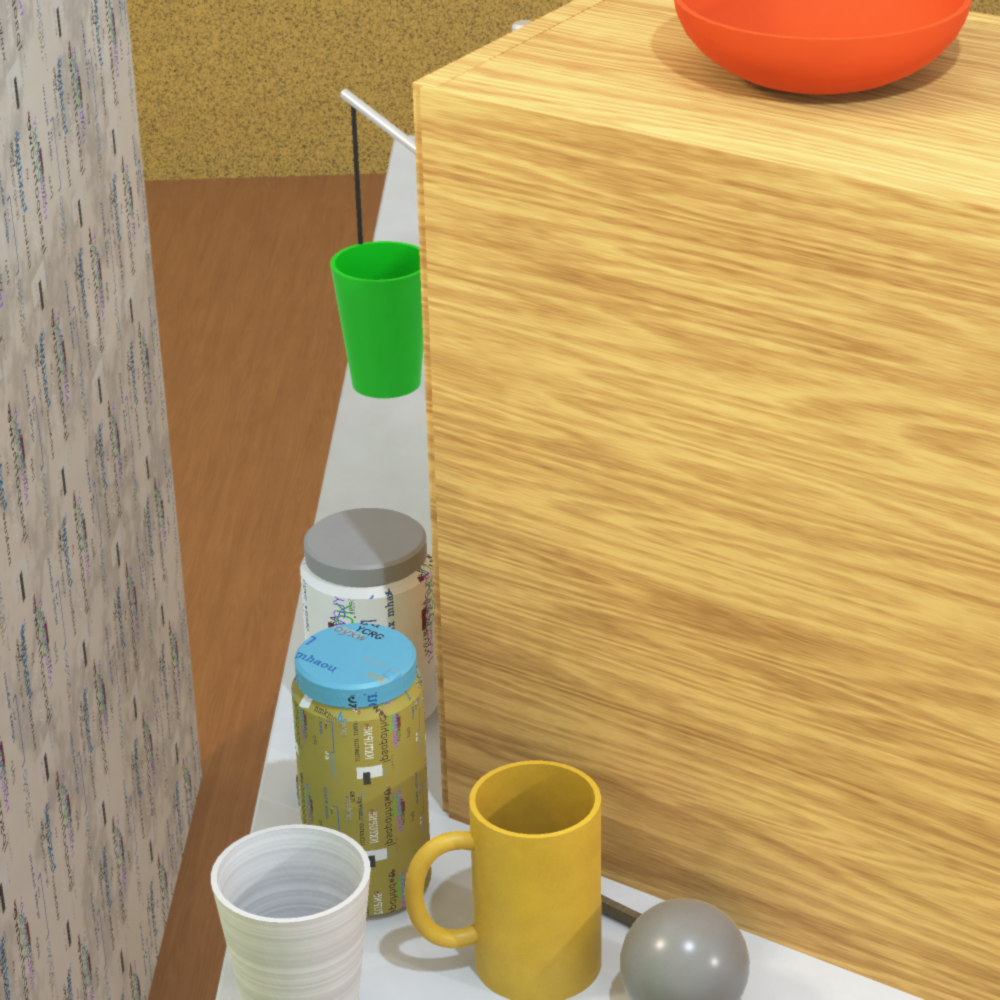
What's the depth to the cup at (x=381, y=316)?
I'd say 1.71 m.
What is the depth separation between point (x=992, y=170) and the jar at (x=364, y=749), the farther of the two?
Depth difference is 0.19 m.
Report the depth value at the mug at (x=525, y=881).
Estimated at 1.28 m.
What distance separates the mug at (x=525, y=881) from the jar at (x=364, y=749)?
I get 0.11 m.
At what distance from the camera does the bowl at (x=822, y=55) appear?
It's roughly 1.18 m from the lens.
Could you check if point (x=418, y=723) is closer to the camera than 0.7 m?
Nope
